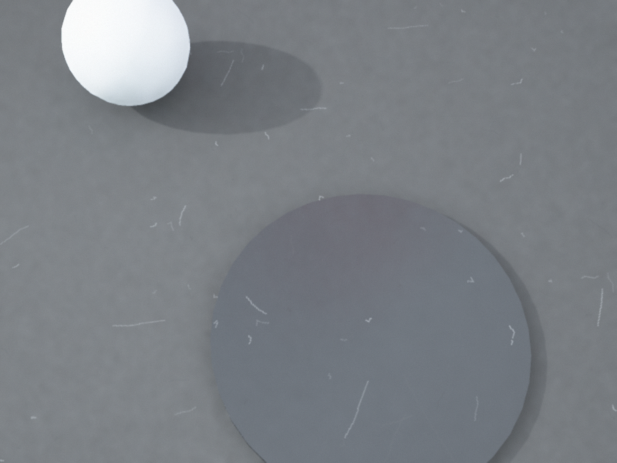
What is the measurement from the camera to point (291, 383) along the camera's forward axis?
19.7 centimetres

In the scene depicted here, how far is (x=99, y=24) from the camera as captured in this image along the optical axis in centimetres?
21.0

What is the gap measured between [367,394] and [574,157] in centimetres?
11.9

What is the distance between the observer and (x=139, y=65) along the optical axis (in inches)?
8.48

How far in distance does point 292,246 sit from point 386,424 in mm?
63

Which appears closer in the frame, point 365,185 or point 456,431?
point 456,431

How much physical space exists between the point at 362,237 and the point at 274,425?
67 mm

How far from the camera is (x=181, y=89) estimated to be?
250 millimetres

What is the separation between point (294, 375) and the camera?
0.198 m

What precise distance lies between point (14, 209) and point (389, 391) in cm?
13.8

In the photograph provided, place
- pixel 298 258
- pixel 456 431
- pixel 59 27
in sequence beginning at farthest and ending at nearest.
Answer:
pixel 59 27 → pixel 298 258 → pixel 456 431

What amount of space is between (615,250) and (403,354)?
84 millimetres

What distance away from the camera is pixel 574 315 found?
214mm

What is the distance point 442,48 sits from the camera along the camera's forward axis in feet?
0.862

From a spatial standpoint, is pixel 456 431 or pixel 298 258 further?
pixel 298 258

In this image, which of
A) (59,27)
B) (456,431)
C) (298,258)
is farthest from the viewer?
(59,27)

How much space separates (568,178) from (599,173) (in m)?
0.012

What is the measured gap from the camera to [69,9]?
22.0 centimetres

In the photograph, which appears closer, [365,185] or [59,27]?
[365,185]

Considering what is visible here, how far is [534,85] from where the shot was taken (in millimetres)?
256

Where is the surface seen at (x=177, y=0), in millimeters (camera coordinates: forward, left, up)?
(270, 53, 94)

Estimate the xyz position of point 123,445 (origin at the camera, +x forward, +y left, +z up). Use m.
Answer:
(0.192, 0.053, -0.062)

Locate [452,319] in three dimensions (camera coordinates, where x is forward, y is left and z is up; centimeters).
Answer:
(20.8, -4.5, -2.7)
